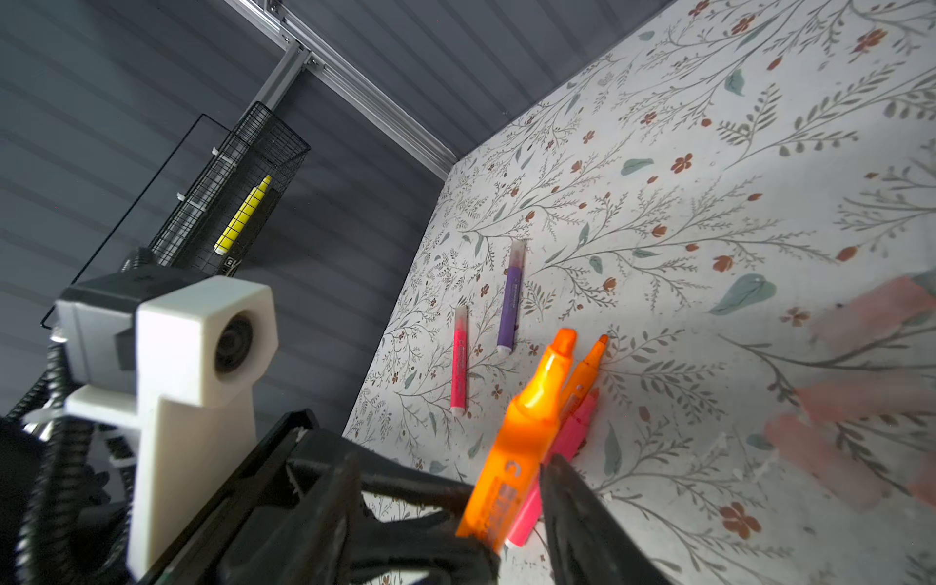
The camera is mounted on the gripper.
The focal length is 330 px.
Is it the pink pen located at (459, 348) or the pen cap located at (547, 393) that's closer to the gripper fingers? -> pen cap
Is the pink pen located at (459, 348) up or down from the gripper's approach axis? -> down
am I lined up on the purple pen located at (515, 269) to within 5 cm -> No
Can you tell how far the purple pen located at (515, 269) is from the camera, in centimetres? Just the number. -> 37.4
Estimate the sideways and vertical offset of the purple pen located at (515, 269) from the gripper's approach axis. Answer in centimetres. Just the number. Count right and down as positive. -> 6.7, 6.2
